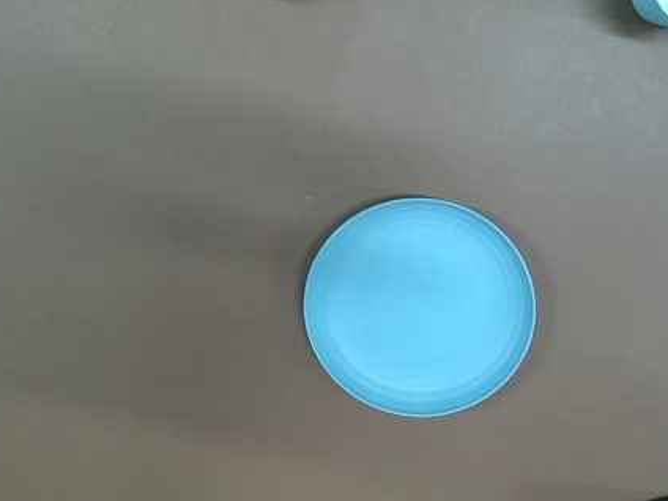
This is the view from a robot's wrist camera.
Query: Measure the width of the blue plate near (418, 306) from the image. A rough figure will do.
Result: 0.20 meters.
